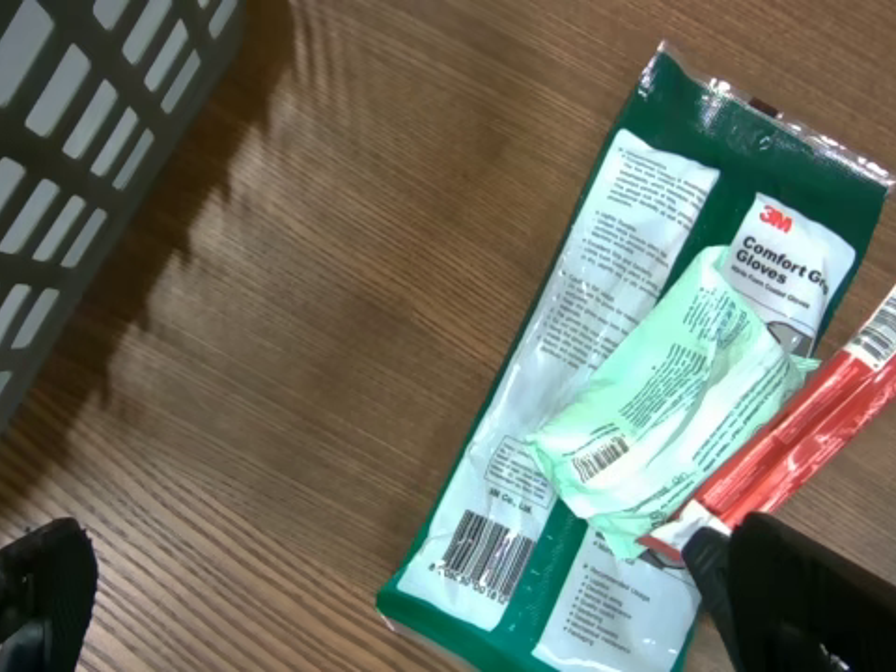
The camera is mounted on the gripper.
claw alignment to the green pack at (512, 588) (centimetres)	4.5 to the right / 14.7 down
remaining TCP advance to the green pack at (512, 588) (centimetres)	12.2
